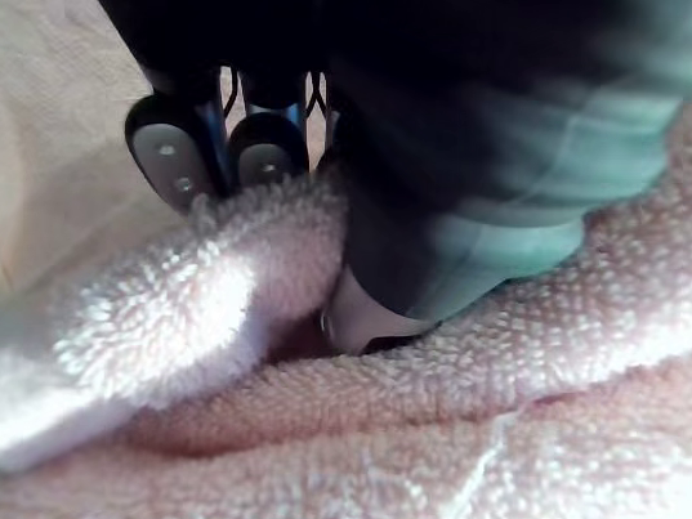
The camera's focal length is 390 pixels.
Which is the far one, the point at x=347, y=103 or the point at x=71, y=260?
the point at x=71, y=260
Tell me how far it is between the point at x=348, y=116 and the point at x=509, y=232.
3.9 centimeters
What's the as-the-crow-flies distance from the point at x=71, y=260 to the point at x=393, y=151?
16.3 centimeters
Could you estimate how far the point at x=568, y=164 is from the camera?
6.7 centimeters
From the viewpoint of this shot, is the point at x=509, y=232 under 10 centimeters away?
yes
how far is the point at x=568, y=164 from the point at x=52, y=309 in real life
10.8 centimeters
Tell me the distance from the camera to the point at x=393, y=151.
6.0 centimeters
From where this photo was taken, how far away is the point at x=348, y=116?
7.2 centimeters
